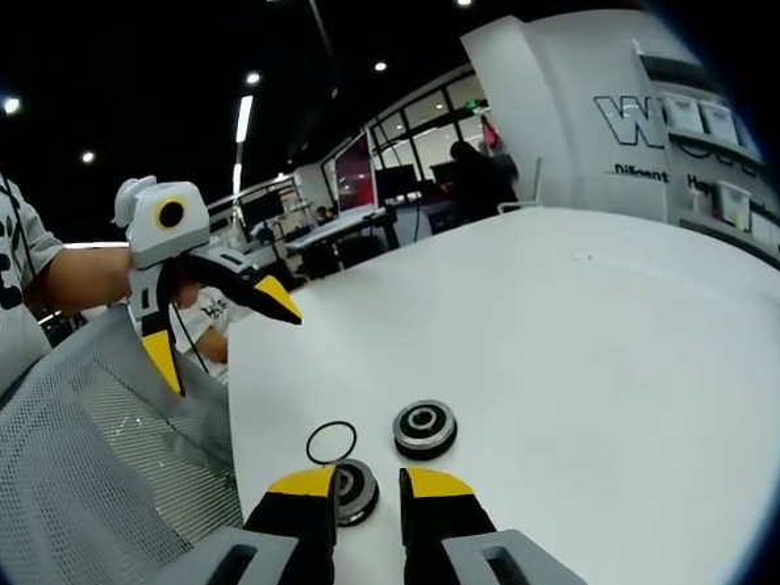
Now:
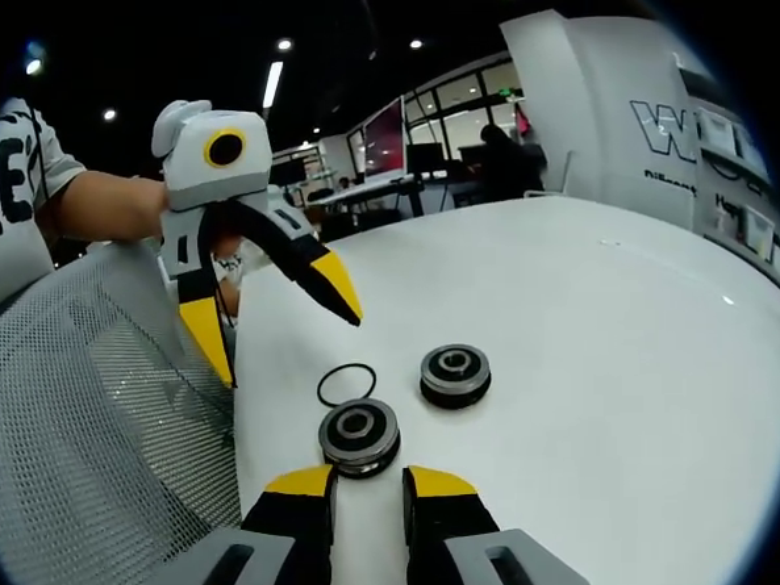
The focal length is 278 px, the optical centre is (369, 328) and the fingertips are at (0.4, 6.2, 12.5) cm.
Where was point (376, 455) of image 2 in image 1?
[358, 507]
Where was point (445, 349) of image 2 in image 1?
[413, 407]
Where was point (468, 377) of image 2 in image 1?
[436, 432]
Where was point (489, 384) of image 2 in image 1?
[457, 432]
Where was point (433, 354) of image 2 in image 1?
[403, 413]
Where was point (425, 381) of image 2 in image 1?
[398, 440]
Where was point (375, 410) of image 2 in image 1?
[354, 470]
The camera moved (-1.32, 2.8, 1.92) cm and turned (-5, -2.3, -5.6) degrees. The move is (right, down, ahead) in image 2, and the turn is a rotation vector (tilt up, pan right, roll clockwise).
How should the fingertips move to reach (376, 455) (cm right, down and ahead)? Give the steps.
In image 1: (358, 507)
Lens distortion: too large to triangulate
Depth ≈ 12.1 cm
Right of the camera ≈ 0.3 cm
Down from the camera ≈ 6.0 cm
Offset = (right, down, depth) − fingertips = (0.3, 6.0, 12.1) − (0.4, 6.2, 12.5) = (-0.1, -0.2, -0.4) cm
Would the fingertips close on that exact spot? yes
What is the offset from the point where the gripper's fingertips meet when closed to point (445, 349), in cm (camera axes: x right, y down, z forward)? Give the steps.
In image 1: (413, 407)
Lens distortion: too large to triangulate
Depth ≈ 17.2 cm
Right of the camera = (x − centre x) × depth ÷ focal length = (445 − 369) × 17.2 ÷ 278 = 4.7 cm
Down from the camera = (y − centre y) × depth ÷ focal length = (349 − 328) × 17.2 ÷ 278 = 1.3 cm
Offset = (right, down, depth) − fingertips = (4.7, 1.3, 17.2) − (0.4, 6.2, 12.5) = (4.3, -4.9, 4.7) cm
Would the fingertips close on that exact spot? no
